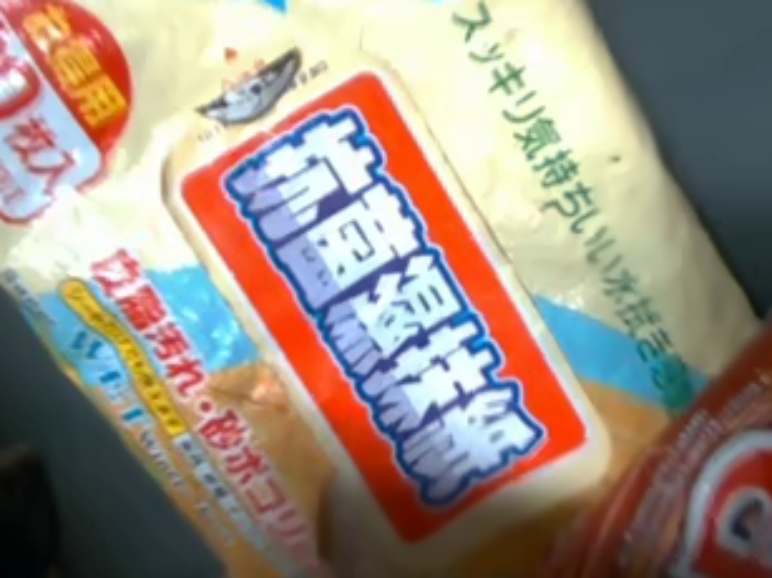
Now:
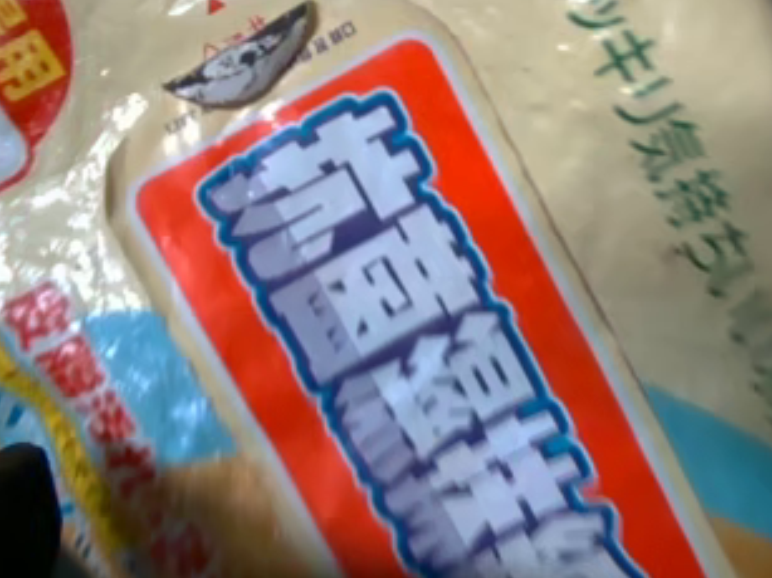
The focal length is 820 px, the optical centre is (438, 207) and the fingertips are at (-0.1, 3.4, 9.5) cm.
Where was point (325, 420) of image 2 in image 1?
[319, 334]
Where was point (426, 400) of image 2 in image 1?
[387, 318]
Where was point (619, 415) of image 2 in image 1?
[518, 318]
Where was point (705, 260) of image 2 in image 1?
[567, 208]
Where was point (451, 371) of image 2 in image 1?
[403, 296]
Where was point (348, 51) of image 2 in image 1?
[322, 81]
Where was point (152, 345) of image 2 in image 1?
[198, 288]
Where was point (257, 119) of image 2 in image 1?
[262, 129]
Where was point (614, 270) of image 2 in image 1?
[508, 219]
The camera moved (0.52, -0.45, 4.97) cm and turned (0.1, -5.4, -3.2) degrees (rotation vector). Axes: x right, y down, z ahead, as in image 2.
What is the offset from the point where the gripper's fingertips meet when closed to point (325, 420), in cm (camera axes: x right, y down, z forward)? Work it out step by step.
Same point in image 1: (319, 334)
Lens distortion: small
Without the rotation = (319, 334) rotated by (-0.1, 5.4, 3.2) degrees = (390, 330)
Disparity in y = 330 − 420 = -90 px
Pixels from centre = 330 − 207 = 123 px
Depth = (focal length × move down − pixels from centre × move ahead) ÷ disparity = (820 × (-0.45) − 123 × 4.97) ÷ (-90) = (-369 − 611.31) ÷ (-90) = -980.31 ÷ (-90) = 10.9 cm
Right of the camera = (x − centre x) × depth ÷ focal length = (325 − 438) × 10.9 ÷ 820 = -1.5 cm
Down from the camera = (y − centre y) × depth ÷ focal length = (420 − 207) × 10.9 ÷ 820 = 2.8 cm
From the fingertips = (right, down, depth) − fingertips = (-1.5, 2.8, 10.9) − (-0.1, 3.4, 9.5) = (-1.4, -0.6, 1.4) cm
Between the fingers? maybe
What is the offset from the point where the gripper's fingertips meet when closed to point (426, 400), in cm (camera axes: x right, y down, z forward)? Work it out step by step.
Same point in image 1: (387, 318)
Lens distortion: small
Without the rotation = (387, 318) rotated by (-0.1, 5.4, 3.2) degrees = (458, 318)
Disparity in y = 318 − 400 = -82 px
Pixels from centre = 318 − 207 = 111 px
Depth = (focal length × move down − pixels from centre × move ahead) ÷ disparity = (820 × (-0.45) − 111 × 4.97) ÷ (-82) = (-369 − 551.67) ÷ (-82) = -920.67 ÷ (-82) = 11.2 cm
Right of the camera = (x − centre x) × depth ÷ focal length = (426 − 438) × 11.2 ÷ 820 = -0.2 cm
Down from the camera = (y − centre y) × depth ÷ focal length = (400 − 207) × 11.2 ÷ 820 = 2.6 cm
From the fingertips = (right, down, depth) − fingertips = (-0.2, 2.6, 11.2) − (-0.1, 3.4, 9.5) = (-0.1, -0.8, 1.7) cm
Between the fingers? no
